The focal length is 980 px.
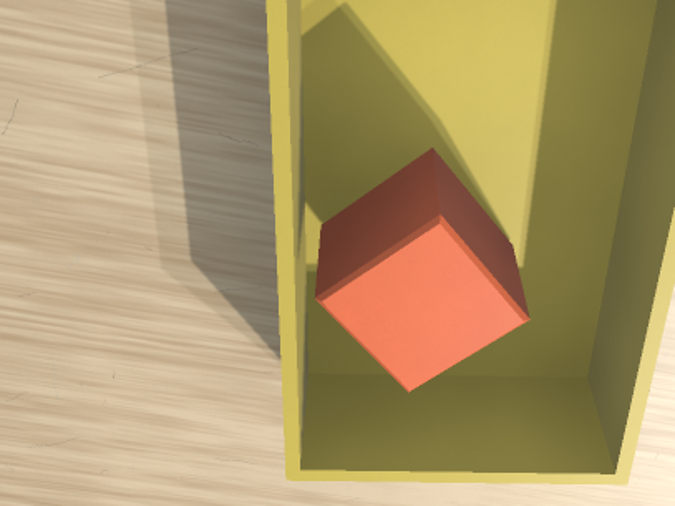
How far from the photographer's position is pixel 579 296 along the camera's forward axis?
0.297 meters

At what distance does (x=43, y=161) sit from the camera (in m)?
0.282

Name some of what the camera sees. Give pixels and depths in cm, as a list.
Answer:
- tray (533, 133): 26.9 cm
- cube (418, 272): 24.6 cm

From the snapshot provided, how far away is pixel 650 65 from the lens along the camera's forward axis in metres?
0.252

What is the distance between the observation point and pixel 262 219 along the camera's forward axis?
0.950 feet

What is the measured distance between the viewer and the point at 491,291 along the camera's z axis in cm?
24.8

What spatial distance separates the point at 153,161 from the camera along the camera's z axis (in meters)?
0.281

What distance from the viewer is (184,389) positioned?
0.324 meters

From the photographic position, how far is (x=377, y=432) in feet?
0.956
